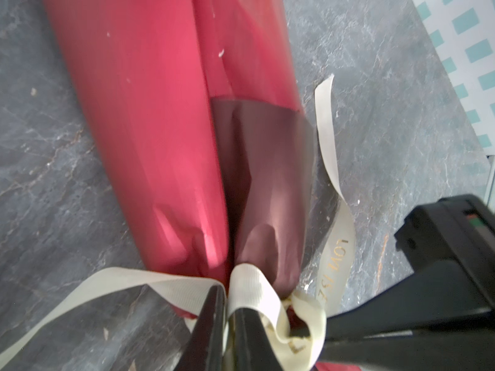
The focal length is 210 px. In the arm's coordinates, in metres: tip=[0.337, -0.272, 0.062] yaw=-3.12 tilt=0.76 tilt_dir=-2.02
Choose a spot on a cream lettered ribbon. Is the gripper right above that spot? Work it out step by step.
Cream lettered ribbon: at (249, 289)
Spot straight below the gripper: (196, 272)
Gap right in the image ≈ 0.004 m
Gap up in the image ≈ 0.007 m (measured parallel to the ground, though from here the point appears below the landing spot)
Image right, in the arm's axes = (cos(yaw), sin(yaw)) = (cos(-3.12), sin(-3.12)) = (-1.000, -0.022)
Image up, in the arm's axes = (-sin(yaw), cos(yaw)) = (0.022, -1.000)
Move = gap right × image right + gap up × image up = 0.004 × (-1.000, -0.022) + 0.007 × (0.022, -1.000) = (-0.004, -0.007) m
Target = tip + move = (0.337, -0.272) + (-0.004, -0.007) = (0.333, -0.279) m
Distance to move = √((-0.004)² + (-0.007)²) = 0.008 m
Lined up (within 0.02 m)? 0.008 < 0.02, so yes
